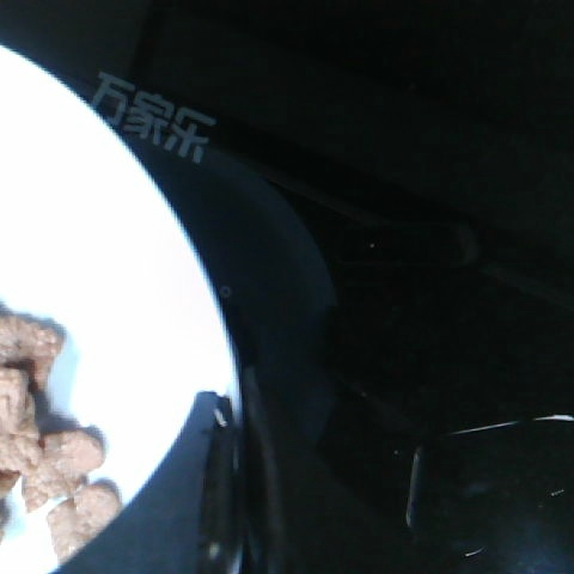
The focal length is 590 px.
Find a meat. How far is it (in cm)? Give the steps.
Location: (12, 341)
Endpoints: (9, 365), (28, 321)
Apparent span = sqrt((28 - 9)^2 + (365 - 321)^2) = 48 px
Real span: about 1.2 cm
Distance from the camera = focal length * real span / apparent span = 590 * 1.2 / 48 = 14.8 cm
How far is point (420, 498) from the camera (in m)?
0.17
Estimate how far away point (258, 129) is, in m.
0.18
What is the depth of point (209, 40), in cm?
18.3
